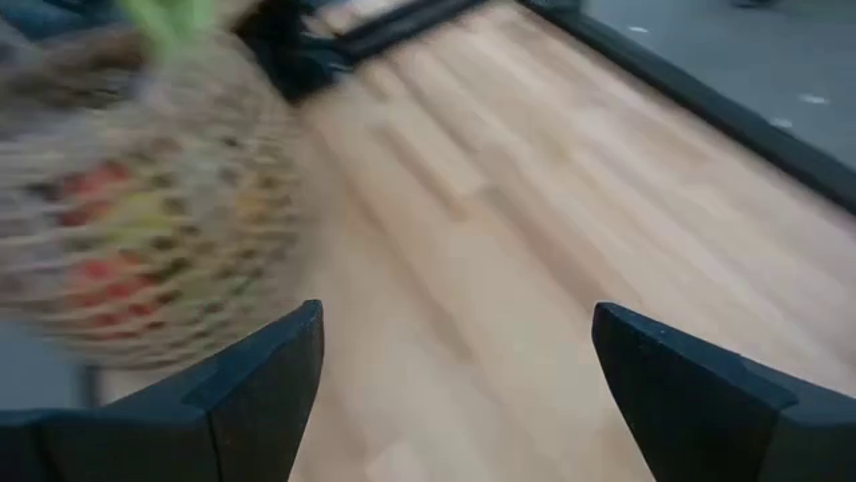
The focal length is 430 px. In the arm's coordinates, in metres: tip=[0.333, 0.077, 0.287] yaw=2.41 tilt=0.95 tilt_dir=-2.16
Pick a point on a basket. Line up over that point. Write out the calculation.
Basket: at (155, 218)
Spot straight below the gripper: (506, 462)
Gap right in the picture ≈ -0.241 m
Gap up in the picture ≈ 0.150 m
Picture right, in the arm's axes = (cos(yaw), sin(yaw)) = (cos(2.41), sin(2.41)) = (-0.744, 0.668)
Picture up, in the arm's axes = (-sin(yaw), cos(yaw)) = (-0.668, -0.744)
Move = gap right × picture right + gap up × picture up = -0.241 × (-0.744, 0.668) + 0.150 × (-0.668, -0.744) = (0.079, -0.273) m
Goal = tip + move = (0.333, 0.077) + (0.079, -0.273) = (0.412, -0.196) m
Length of the move = √(0.079² + (-0.273)²) = 0.284 m
Lined up to begin with (within 0.02 m)? 0.284 ≥ 0.02, so no
